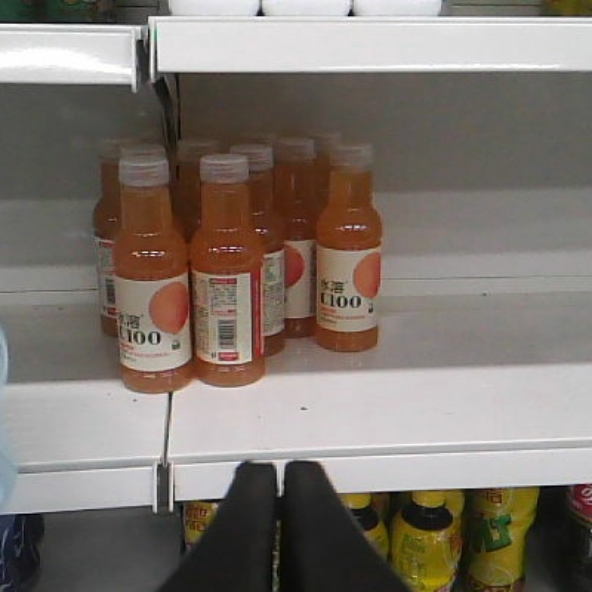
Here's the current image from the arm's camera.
Judging by the image, how wide do you think the orange juice bottle at x=348, y=225 is (centimeters)?
Approx. 5.9 cm

How long would the orange juice bottle at x=348, y=225 be if I held it up to a ruler (centimeters)?
Approx. 19.7 cm

